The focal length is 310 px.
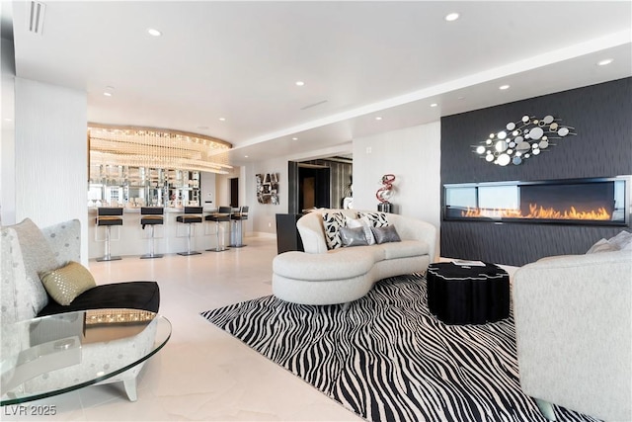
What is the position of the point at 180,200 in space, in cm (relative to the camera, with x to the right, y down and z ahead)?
(-451, -36, 1024)

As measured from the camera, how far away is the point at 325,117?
5.75 meters

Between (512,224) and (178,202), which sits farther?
(178,202)

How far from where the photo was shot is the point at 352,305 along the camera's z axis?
3062mm

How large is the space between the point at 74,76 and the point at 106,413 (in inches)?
165

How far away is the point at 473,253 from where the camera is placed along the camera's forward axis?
494 centimetres

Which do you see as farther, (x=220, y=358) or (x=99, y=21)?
(x=99, y=21)

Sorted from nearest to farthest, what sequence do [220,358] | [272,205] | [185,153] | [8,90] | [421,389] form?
[421,389] < [220,358] < [8,90] < [185,153] < [272,205]

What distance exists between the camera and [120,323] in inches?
64.8

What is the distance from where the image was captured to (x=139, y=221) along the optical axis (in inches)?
247

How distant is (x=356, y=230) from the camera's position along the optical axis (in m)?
3.90

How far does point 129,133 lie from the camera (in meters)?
6.68

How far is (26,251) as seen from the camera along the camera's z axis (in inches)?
71.8

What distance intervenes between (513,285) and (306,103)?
4.29 metres

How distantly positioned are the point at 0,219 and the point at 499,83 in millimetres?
6314

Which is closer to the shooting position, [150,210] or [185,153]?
[150,210]

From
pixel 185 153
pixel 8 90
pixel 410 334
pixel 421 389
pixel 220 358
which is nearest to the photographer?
pixel 421 389

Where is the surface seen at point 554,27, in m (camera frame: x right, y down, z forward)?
(2.19, -1.69, 2.83)

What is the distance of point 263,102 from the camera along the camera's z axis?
4.96 meters

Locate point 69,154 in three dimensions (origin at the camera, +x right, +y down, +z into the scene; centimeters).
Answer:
(-346, -79, 434)

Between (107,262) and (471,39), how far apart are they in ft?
20.7

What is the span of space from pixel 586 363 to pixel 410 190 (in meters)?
4.80

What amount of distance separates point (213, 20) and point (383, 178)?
4.21 m
